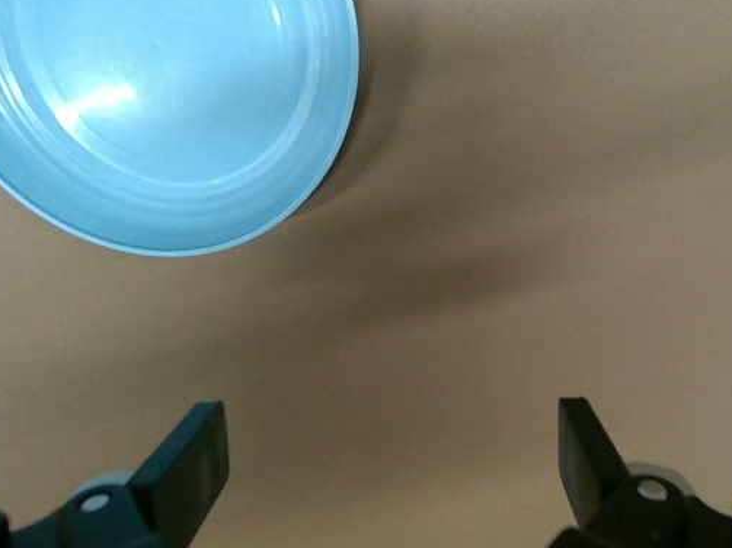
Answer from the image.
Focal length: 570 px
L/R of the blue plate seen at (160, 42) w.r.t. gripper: Left.
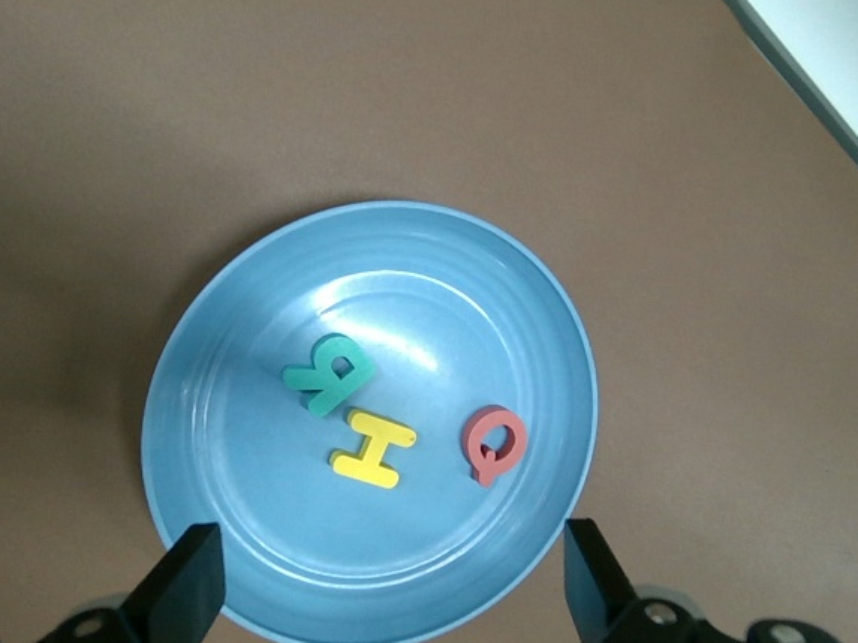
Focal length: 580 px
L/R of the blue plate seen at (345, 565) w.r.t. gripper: Left.
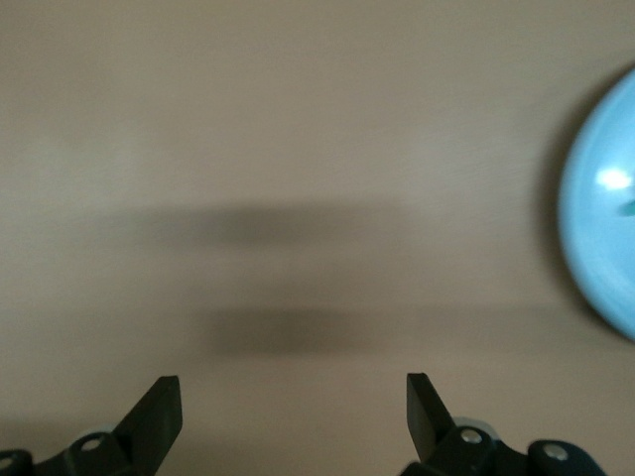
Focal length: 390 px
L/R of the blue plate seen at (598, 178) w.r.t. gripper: Right.
